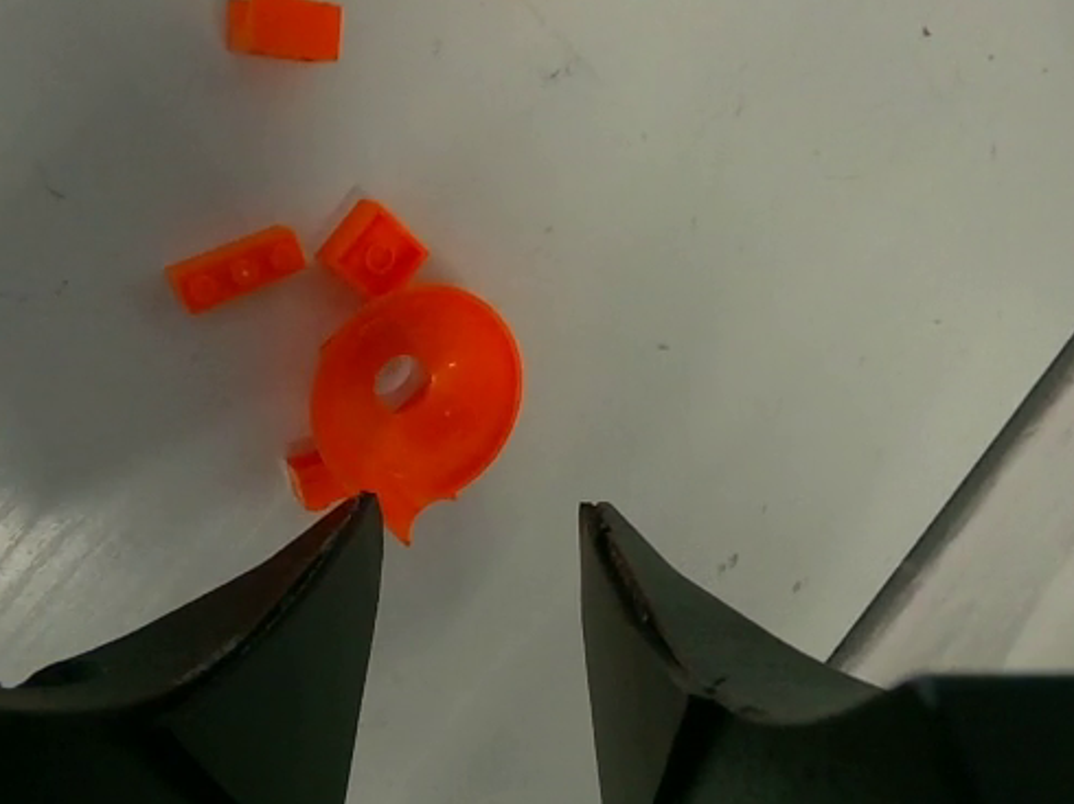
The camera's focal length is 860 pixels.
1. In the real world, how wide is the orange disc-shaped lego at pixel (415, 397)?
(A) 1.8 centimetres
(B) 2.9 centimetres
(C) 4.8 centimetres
C
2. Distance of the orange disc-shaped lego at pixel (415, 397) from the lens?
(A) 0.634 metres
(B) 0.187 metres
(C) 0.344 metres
B
